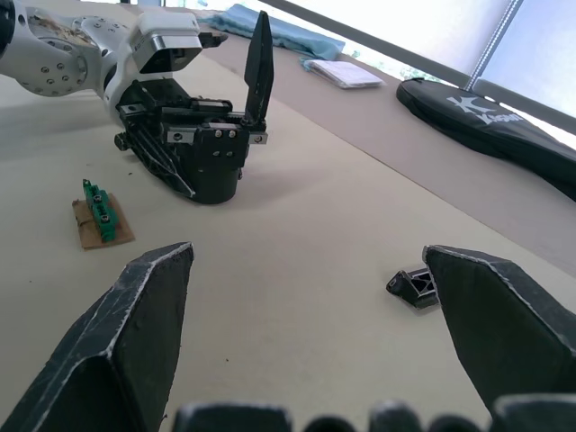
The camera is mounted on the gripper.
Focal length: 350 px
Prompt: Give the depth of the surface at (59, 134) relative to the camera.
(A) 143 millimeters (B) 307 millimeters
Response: (B)

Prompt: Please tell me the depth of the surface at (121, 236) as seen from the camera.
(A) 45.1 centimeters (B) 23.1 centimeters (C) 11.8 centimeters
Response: (B)

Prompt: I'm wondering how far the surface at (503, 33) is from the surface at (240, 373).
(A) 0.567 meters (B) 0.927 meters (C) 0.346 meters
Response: (B)

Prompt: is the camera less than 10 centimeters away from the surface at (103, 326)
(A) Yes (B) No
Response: (A)

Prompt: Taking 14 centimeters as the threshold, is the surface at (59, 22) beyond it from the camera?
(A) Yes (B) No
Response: (A)

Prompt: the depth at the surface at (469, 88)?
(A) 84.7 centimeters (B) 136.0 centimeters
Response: (A)

